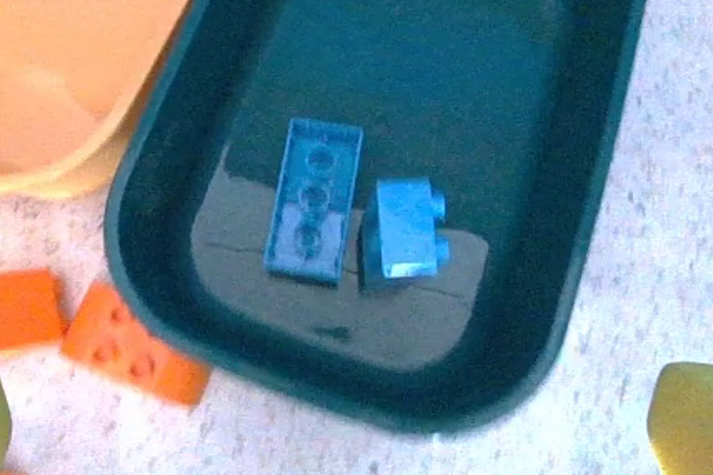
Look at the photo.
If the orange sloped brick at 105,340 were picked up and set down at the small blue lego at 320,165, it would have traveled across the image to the right.
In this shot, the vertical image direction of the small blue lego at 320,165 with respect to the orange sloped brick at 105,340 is up.
